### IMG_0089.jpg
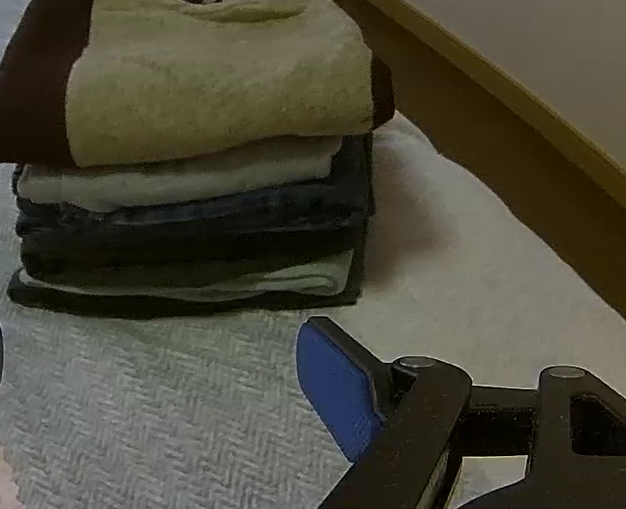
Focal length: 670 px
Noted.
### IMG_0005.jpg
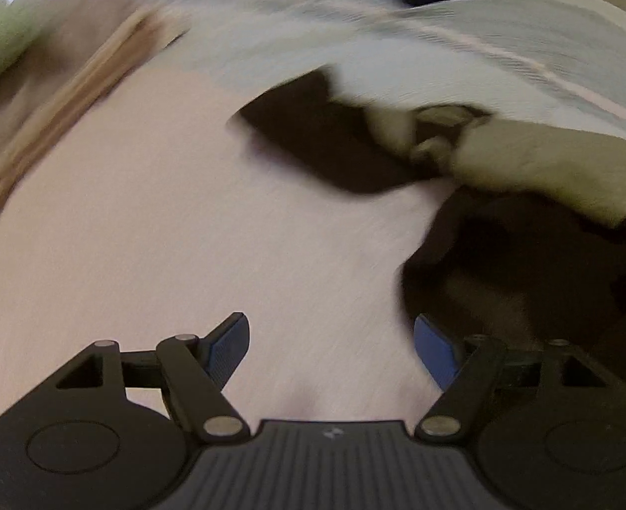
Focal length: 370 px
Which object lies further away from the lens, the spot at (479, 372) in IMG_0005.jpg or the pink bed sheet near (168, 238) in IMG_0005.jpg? the pink bed sheet near (168, 238) in IMG_0005.jpg
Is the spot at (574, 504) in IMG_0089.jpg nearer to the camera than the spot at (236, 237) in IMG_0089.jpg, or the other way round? the spot at (574, 504) in IMG_0089.jpg
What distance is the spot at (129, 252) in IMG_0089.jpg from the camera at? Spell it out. fifty-five centimetres
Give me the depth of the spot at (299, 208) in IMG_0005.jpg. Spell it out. thirty-two centimetres
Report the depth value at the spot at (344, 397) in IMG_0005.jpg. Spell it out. twenty-five centimetres
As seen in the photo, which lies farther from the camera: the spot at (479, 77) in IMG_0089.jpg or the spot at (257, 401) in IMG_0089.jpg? the spot at (479, 77) in IMG_0089.jpg
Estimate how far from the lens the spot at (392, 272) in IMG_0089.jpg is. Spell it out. sixty-six centimetres
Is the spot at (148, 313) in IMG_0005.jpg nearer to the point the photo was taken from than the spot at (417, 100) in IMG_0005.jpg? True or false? true
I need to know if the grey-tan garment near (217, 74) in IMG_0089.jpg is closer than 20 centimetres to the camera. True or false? false
